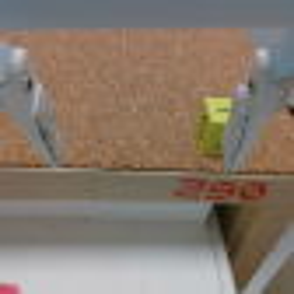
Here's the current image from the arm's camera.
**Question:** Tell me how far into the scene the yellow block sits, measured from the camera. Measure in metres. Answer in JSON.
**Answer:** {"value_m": 0.287}

